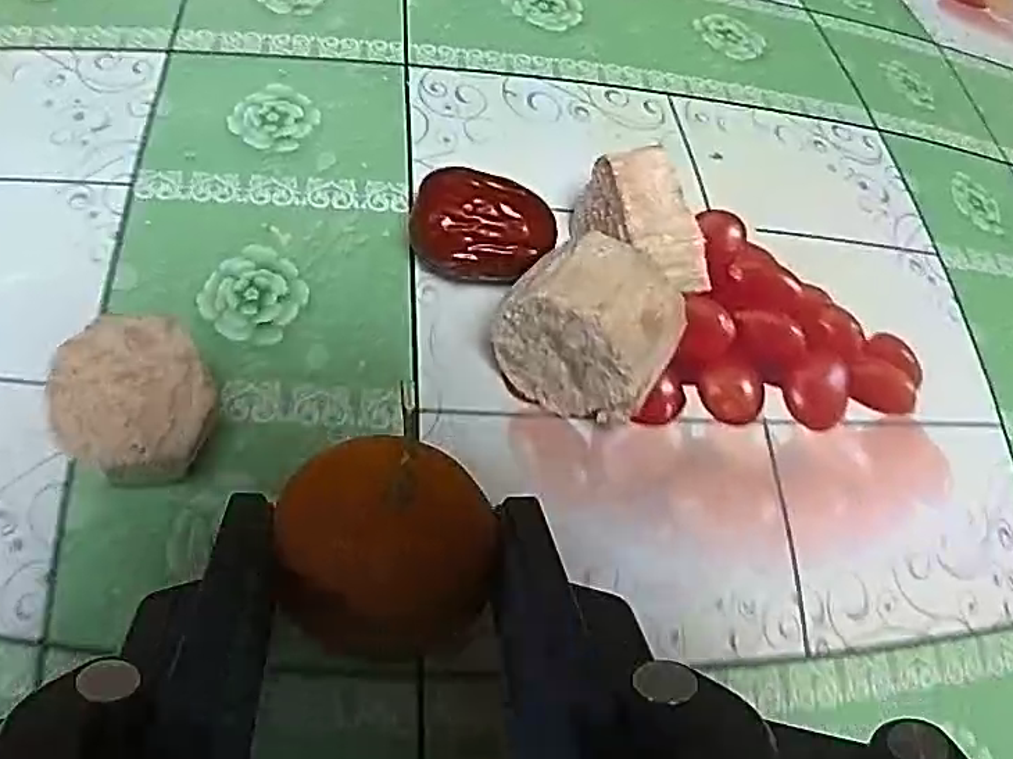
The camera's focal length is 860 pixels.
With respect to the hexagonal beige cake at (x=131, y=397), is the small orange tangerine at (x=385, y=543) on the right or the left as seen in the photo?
right
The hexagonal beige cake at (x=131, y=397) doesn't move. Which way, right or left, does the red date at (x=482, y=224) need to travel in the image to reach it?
left
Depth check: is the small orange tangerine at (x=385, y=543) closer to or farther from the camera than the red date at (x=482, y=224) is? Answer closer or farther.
closer
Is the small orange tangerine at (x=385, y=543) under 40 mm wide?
yes
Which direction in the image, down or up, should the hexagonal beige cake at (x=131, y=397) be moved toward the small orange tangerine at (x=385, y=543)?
down
